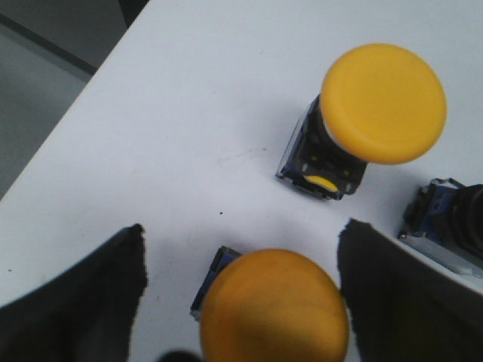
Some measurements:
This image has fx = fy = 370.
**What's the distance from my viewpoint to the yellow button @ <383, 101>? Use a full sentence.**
Relative to the camera, the yellow button @ <383, 101> sits at a depth of 11.1 cm.

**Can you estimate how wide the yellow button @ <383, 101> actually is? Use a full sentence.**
The span of the yellow button @ <383, 101> from edge to edge is 3.8 cm.

